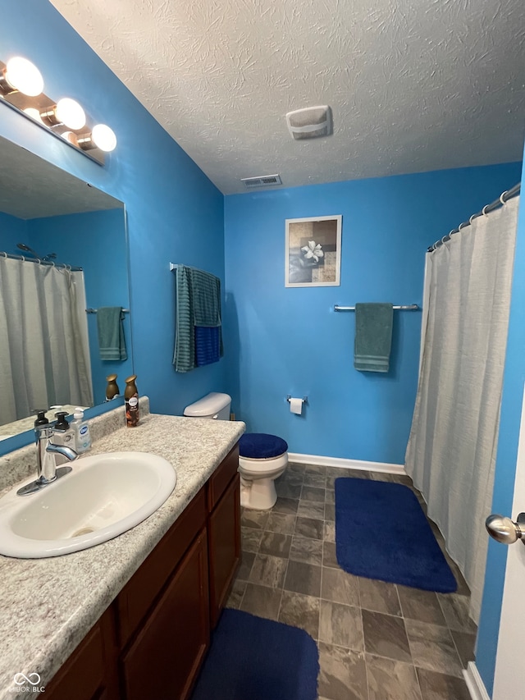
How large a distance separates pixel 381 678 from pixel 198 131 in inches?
106

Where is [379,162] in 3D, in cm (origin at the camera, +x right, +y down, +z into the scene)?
(82, -130, 193)

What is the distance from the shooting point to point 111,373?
131 centimetres

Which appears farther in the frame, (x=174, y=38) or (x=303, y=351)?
(x=303, y=351)

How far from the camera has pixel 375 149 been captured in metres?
1.79

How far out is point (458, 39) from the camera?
109 centimetres

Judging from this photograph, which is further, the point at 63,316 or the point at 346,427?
the point at 346,427

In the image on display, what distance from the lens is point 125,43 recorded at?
3.66ft

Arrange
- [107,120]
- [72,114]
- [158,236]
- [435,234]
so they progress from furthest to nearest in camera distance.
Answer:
[435,234] > [158,236] > [107,120] > [72,114]

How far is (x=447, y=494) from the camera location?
1586 mm

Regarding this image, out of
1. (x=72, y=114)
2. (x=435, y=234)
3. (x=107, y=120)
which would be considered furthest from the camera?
(x=435, y=234)

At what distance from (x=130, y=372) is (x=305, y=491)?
157 centimetres

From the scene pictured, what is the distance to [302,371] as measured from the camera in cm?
245

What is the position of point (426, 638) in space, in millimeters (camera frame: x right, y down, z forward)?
(685, 1209, 1160)

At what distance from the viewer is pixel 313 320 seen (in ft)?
7.80

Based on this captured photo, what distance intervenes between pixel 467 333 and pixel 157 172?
1.88 meters

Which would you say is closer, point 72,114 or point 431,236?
point 72,114

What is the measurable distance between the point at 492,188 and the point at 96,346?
2.74 m

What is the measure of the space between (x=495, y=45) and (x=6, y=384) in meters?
2.22

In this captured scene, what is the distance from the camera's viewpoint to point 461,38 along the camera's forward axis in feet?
3.56

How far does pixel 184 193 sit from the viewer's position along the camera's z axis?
1.83 metres

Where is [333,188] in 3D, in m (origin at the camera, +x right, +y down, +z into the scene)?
(0.57, -1.30, 2.22)

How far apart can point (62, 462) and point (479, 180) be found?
2951 millimetres
